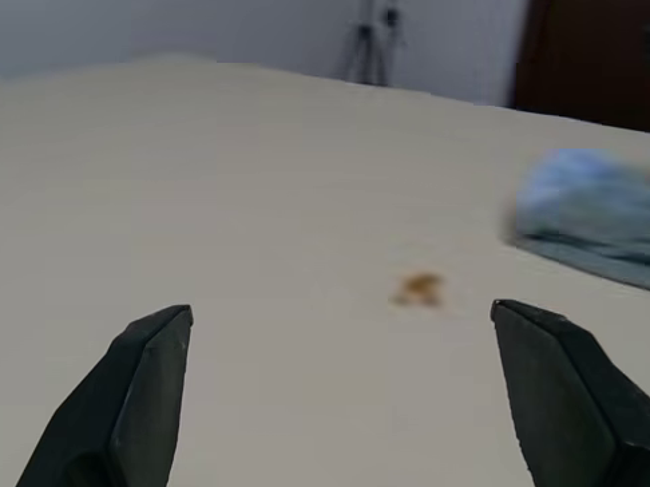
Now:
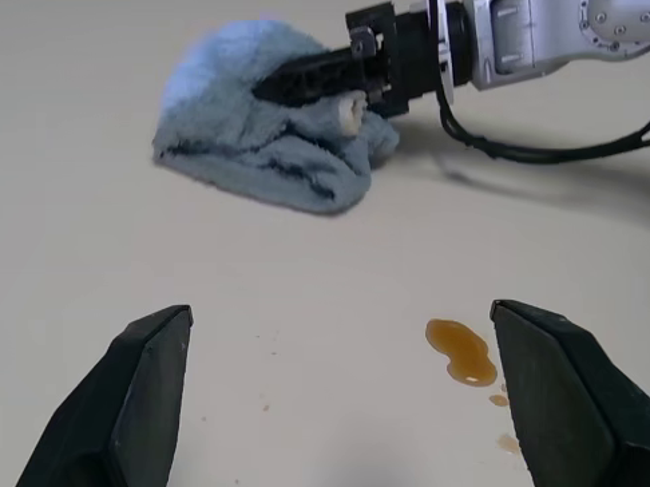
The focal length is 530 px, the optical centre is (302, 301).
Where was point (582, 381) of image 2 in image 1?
on the gripper
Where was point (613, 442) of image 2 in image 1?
on the gripper
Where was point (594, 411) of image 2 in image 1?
on the gripper
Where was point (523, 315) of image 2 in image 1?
on the gripper
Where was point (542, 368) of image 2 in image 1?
on the gripper
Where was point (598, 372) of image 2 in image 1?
on the gripper
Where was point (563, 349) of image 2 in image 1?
on the gripper
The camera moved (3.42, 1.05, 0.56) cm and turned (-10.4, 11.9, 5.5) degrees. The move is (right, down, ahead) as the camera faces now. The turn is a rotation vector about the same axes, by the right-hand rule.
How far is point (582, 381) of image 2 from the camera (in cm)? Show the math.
Match in image 1: it moves with the camera, so can't triangulate
Depth ≈ 8.9 cm
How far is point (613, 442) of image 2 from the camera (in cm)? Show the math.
Match in image 1: it moves with the camera, so can't triangulate
Depth ≈ 7.7 cm
